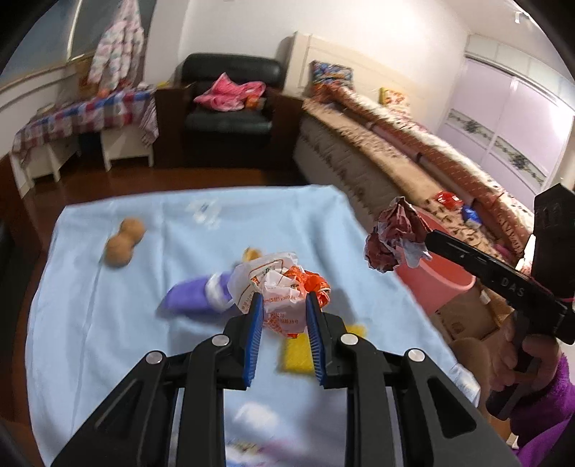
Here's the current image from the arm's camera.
Q: Which one is more in the foreground, pixel (x=331, y=410) or pixel (x=271, y=248)?
A: Pixel (x=331, y=410).
Q: Tell me if the cork peanut-shaped ball at (x=124, y=243) is nearer to the camera than 10 centimeters. Write 1 for yes and 0 for no.
A: 0
Q: If you measured straight from the light-blue cloth at (x=108, y=323) to the black armchair at (x=229, y=123) with a ruler, what would you get in centimeters?
A: ~128.5 centimeters.
Q: Farther one, the black armchair at (x=229, y=123) or the light-blue cloth at (x=108, y=323)?
A: The black armchair.
Q: Measure the straight-line distance from pixel (x=413, y=259) to the bed at (x=395, y=151). (Unit: centimeters)
A: ~86.5 centimeters.
Q: Check: the crumpled white-and-orange plastic bag at (x=273, y=277) nearer than 24 centimeters to camera? Write 1 for yes and 0 for no.
A: 1
Q: Please tell me the depth of the bed at (x=395, y=151) as seen from the camera. (Unit: centimeters)
A: ~83.8 centimeters.
Q: Is the separation between pixel (x=273, y=385) and the camera under 30 centimeters? Write 1 for yes and 0 for no.
A: 1
